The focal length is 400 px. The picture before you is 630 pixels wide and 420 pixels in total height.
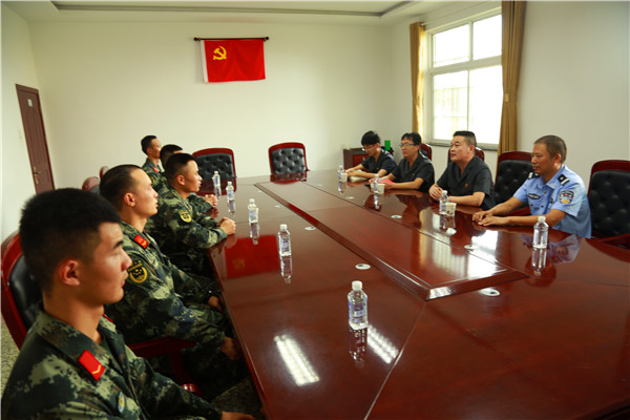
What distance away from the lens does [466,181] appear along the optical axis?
3.09 metres

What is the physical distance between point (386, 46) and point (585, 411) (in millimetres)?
7317

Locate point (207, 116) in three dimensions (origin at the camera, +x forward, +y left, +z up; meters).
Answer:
(6.56, 1.74, 1.52)

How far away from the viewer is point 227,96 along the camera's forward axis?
660cm

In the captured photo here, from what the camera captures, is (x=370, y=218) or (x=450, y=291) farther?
(x=370, y=218)

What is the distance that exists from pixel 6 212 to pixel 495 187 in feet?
15.9

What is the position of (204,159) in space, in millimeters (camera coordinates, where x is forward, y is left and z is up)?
(5016, 1373, 631)

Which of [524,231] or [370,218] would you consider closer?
[524,231]

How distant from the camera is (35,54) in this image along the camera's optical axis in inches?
225

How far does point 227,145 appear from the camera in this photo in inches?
265

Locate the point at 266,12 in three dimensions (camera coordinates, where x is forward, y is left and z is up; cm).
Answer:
(593, 71, 290)

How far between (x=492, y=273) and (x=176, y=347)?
1216 mm

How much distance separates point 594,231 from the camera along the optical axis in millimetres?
2604

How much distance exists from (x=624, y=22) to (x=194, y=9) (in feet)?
16.3

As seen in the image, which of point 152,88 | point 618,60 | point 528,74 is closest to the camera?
point 618,60

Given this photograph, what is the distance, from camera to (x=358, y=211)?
273 centimetres

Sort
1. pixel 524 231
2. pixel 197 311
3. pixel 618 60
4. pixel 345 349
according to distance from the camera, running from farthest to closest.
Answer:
pixel 618 60, pixel 524 231, pixel 197 311, pixel 345 349

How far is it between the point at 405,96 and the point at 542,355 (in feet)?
21.4

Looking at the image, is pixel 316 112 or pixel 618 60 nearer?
pixel 618 60

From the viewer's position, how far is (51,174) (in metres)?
5.94

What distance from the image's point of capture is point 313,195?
11.1ft

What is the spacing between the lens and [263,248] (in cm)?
210

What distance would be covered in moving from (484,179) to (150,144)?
11.3ft
